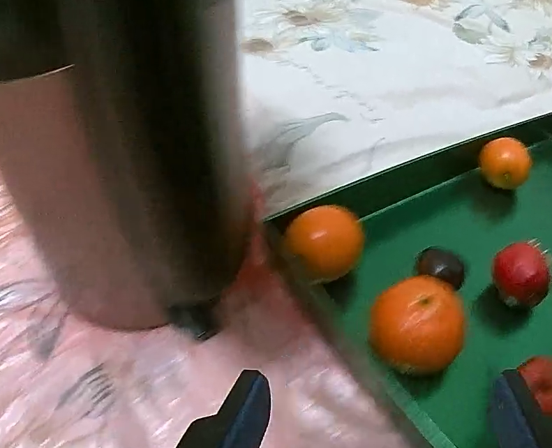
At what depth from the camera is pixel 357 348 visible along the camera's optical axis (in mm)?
169

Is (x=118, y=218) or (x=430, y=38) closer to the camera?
(x=118, y=218)

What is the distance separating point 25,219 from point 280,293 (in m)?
0.141

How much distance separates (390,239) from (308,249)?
0.211 ft

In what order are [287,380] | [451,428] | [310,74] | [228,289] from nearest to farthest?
[451,428], [287,380], [228,289], [310,74]

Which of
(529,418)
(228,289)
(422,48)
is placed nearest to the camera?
(529,418)

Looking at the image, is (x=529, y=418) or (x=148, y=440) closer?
(x=529, y=418)

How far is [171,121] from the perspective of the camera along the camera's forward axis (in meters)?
0.156

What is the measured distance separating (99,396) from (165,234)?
0.296ft

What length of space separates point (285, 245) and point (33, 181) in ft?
0.412

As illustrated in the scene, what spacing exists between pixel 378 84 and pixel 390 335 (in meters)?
0.264

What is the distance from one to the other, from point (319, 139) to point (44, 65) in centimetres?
22.1

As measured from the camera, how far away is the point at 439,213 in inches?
10.31

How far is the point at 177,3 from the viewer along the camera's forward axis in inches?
5.12

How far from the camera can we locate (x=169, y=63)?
141 millimetres

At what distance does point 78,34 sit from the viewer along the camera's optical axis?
11.5 centimetres

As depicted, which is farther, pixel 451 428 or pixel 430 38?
pixel 430 38

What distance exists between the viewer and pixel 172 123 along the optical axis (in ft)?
0.516

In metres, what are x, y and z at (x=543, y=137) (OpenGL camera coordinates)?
(0.230, 0.083, -0.319)

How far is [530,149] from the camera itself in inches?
12.34

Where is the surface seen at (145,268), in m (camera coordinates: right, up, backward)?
(-0.062, -0.019, -0.196)

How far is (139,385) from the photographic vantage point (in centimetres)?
19.8

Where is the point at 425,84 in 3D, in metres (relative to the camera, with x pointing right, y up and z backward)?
(0.133, 0.134, -0.368)
